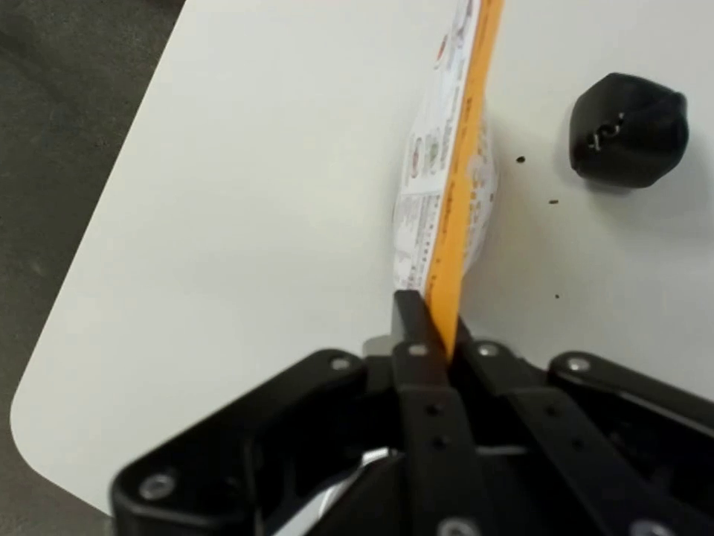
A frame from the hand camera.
How far is the surface at 124,259 located from the surface at 582,294 in mm? No need to be exact. 302mm.
Where along the depth axis is the surface at 582,294, counting from the camera in mm? No need to be exact. 344mm.
Can you tell if the surface at 124,259 is more than 170mm away from the camera? Yes.
What's the distance to the surface at 256,451 from the camera position in mm? No need to be exact. 93mm.
